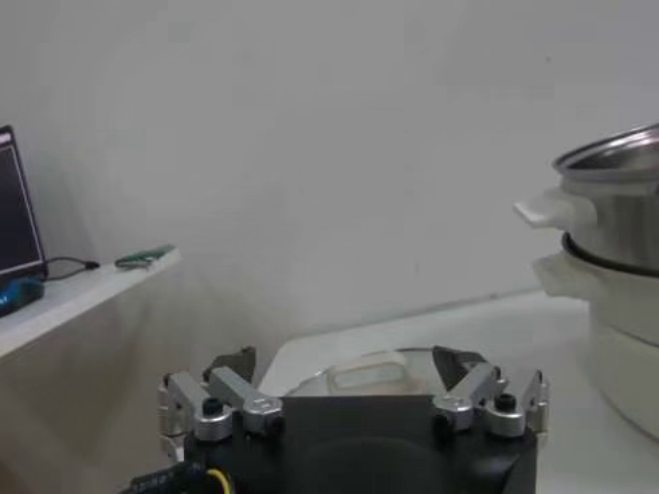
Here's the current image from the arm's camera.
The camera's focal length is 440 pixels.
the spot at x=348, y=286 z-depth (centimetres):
73.0
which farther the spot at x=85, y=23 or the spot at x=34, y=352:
spot at x=34, y=352
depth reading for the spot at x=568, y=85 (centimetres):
60.7
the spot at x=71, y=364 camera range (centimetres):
86.7
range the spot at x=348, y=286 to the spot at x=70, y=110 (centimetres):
56.2
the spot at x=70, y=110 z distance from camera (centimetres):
74.6
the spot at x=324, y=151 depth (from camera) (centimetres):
68.7
